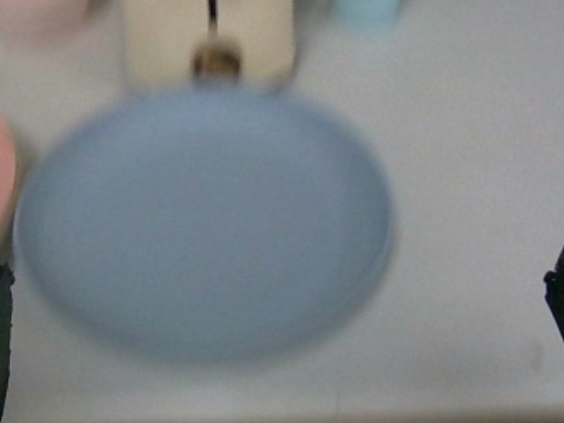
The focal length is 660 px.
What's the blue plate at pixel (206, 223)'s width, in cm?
22.5 centimeters

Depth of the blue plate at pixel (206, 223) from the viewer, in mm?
417 millimeters

